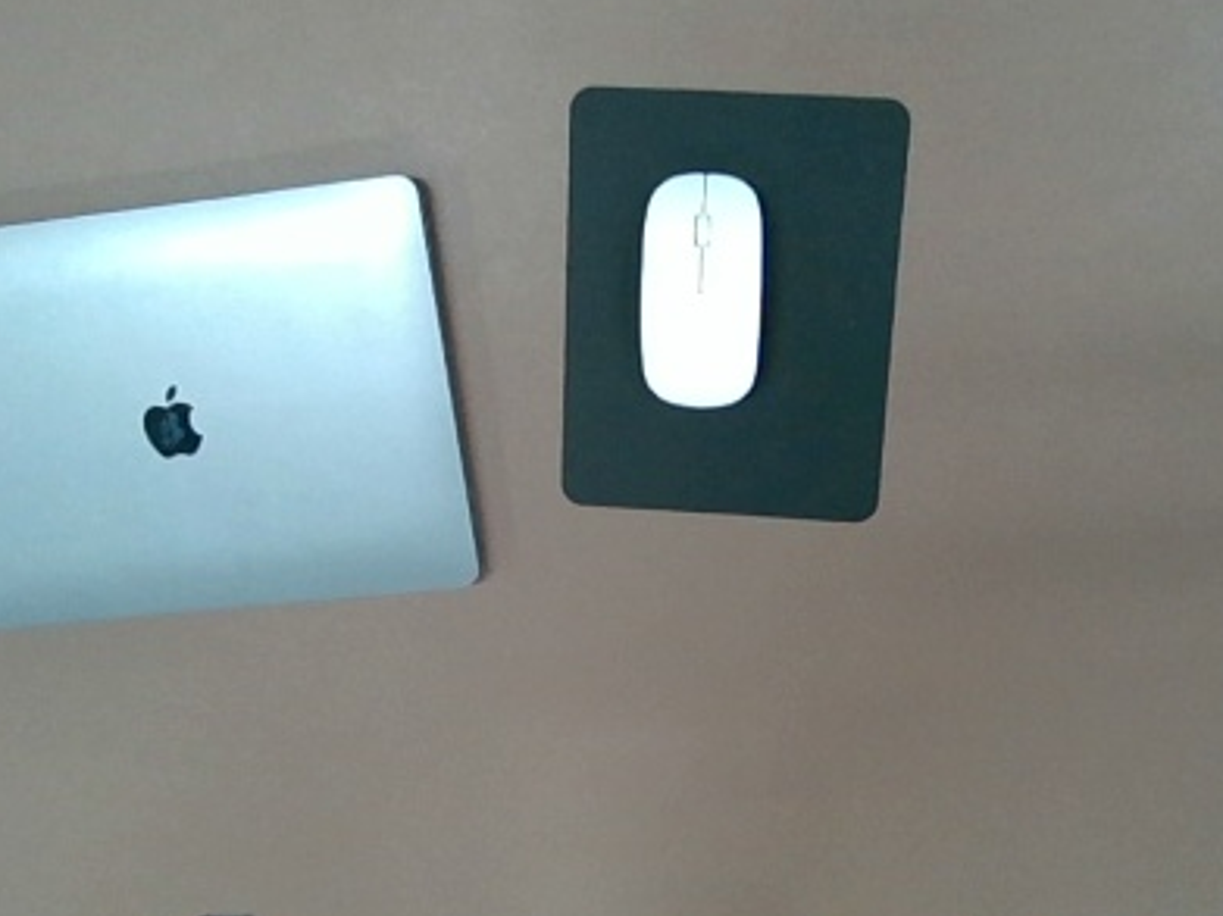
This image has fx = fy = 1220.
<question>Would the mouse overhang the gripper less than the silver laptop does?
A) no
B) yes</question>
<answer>B)</answer>
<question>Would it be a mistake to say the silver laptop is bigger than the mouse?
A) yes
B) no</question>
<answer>B)</answer>
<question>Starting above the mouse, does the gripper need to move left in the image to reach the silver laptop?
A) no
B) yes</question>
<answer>B)</answer>
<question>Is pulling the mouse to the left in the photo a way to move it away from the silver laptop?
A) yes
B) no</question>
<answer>B)</answer>
